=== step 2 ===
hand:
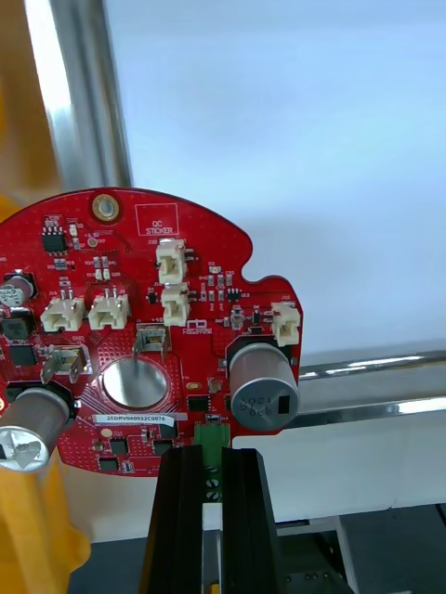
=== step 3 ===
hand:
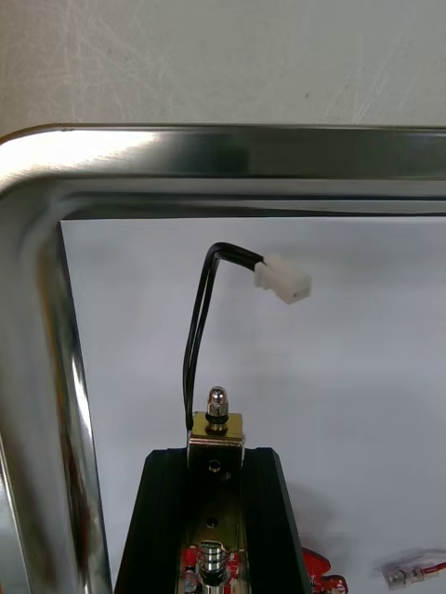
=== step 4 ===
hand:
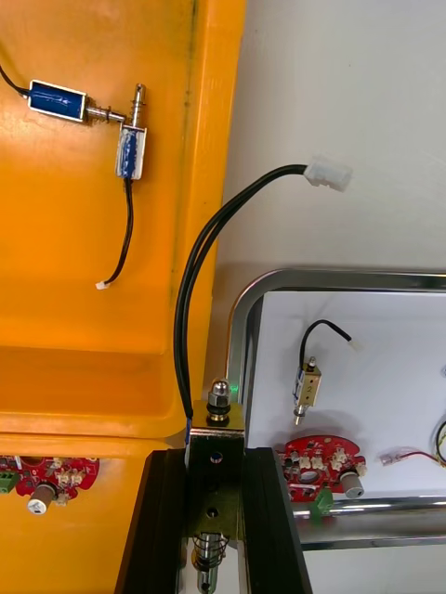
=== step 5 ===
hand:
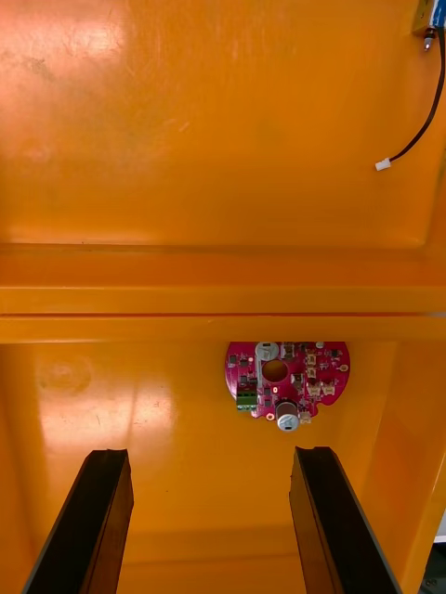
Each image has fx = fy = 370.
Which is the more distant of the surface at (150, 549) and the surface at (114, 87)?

surface at (150, 549)

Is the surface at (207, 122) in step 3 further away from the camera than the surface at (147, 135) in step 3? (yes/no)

Yes

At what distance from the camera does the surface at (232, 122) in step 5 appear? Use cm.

21.7

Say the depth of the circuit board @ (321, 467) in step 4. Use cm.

30.5

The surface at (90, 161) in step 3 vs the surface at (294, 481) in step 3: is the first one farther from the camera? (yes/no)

No

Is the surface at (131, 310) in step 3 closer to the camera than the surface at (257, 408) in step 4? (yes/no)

Yes

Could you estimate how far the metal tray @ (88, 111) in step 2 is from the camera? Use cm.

16.6

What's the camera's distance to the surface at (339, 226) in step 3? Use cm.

11.9

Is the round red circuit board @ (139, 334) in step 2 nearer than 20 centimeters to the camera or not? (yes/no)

Yes

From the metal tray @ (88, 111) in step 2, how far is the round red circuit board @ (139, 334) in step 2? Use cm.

12.0

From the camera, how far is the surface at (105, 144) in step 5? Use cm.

21.6

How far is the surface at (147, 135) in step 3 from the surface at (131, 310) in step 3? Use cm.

6.1

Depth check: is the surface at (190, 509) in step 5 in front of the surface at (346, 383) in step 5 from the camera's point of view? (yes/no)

No

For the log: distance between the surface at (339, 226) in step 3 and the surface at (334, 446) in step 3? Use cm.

8.8

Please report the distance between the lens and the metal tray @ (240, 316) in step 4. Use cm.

24.1

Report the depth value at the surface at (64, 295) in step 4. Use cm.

25.3

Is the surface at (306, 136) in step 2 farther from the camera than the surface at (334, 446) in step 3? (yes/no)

Yes

